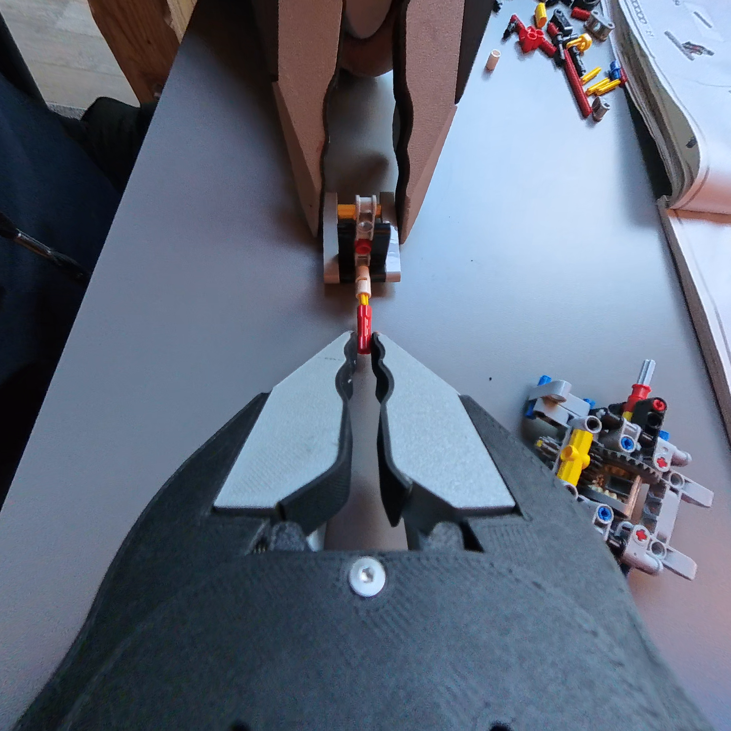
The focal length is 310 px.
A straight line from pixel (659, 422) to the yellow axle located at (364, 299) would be 14.4 cm long.
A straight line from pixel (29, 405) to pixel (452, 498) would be 27.0 cm long.
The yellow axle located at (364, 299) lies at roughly 15.0 cm from the camera.
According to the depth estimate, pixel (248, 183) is 17.8 cm from the camera.
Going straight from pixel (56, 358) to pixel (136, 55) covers 103.5 cm.
